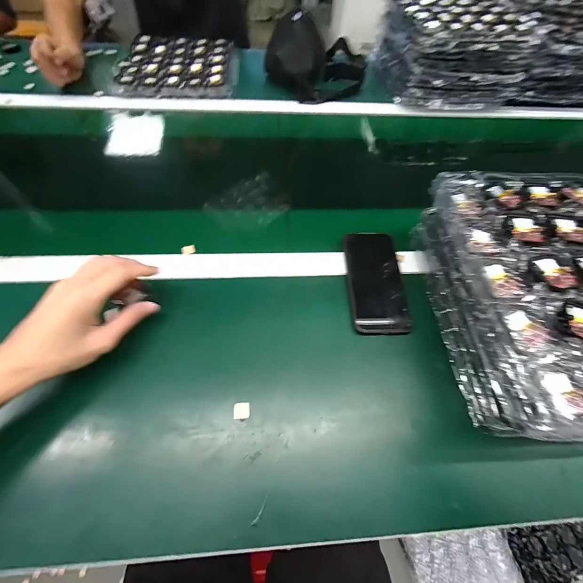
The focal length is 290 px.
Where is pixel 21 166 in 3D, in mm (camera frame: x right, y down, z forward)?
(-837, -387, 890)

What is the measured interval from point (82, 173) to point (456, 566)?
176.0cm

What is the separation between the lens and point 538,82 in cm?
67.8

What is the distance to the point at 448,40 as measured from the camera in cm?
57.3

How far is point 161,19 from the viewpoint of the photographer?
852mm

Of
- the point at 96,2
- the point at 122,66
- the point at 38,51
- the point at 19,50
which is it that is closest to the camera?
the point at 38,51

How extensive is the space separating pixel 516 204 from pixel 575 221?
65mm

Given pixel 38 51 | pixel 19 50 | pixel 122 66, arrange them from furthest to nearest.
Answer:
pixel 19 50
pixel 122 66
pixel 38 51

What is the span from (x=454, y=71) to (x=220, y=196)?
810 millimetres

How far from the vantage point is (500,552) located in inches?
31.06

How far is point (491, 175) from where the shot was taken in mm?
365

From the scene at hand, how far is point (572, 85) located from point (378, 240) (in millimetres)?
738

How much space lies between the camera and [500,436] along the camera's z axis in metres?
0.316

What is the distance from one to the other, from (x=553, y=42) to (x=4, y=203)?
1491mm

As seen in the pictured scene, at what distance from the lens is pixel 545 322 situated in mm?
272

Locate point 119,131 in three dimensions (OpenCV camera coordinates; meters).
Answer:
(-1.289, -1.194, 2.148)

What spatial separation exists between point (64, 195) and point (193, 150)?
524 mm

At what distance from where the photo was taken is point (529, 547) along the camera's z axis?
0.820 m

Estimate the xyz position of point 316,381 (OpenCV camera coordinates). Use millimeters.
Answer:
(34, 123, 393)

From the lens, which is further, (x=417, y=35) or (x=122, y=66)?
(x=122, y=66)

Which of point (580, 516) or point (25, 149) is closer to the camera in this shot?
point (580, 516)

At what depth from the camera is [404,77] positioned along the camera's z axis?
0.640m

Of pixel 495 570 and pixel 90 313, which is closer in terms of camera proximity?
pixel 90 313
